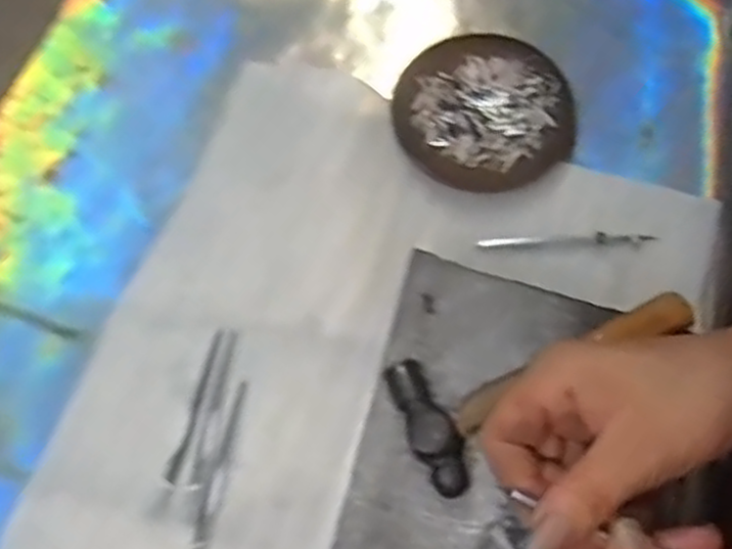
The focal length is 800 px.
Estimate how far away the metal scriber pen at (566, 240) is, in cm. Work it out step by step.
Opposite edges: (475, 243), (656, 237)
Physical size across the view ≈ 10.9 cm
Apparent size = √((656 - 475)² + (243 - 237)²) = 181 px
Distance from the camera = focal length · physical size / apparent size = 800 · 10.9 / 181 = 48.2 cm
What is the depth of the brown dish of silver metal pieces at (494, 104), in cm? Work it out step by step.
Opposite edges: (390, 113), (576, 113)
Physical size across the view ≈ 12.0 cm
Apparent size = 576 - 390 = 186 px
Distance from the camera = focal length · physical size / apparent size = 800 · 12.0 / 186 = 51.6 cm
